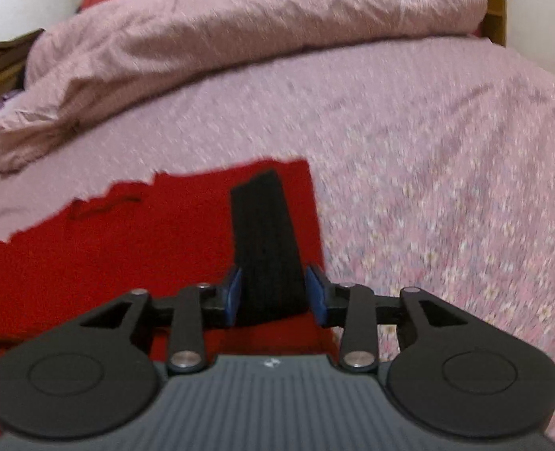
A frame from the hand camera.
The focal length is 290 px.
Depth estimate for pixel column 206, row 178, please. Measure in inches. 10.8 inches
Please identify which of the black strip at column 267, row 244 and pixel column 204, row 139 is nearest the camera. the black strip at column 267, row 244
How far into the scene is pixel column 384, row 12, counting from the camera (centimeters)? 46.9 centimeters
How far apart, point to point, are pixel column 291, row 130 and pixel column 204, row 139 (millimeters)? 120 millimeters
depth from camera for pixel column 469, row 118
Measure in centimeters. 26.4 centimeters
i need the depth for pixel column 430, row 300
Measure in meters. 0.080 meters
